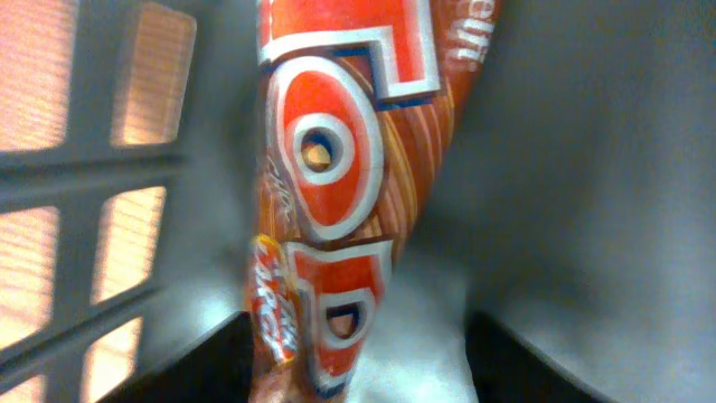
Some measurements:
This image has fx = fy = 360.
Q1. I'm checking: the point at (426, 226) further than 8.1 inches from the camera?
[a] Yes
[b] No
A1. b

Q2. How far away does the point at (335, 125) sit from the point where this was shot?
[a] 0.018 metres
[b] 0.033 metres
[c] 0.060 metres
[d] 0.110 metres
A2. c

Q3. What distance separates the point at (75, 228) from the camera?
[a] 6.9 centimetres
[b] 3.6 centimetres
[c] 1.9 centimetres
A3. a

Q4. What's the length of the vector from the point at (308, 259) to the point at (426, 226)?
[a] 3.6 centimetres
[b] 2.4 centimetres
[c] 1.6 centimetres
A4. a

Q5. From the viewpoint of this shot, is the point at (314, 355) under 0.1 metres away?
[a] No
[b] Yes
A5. b

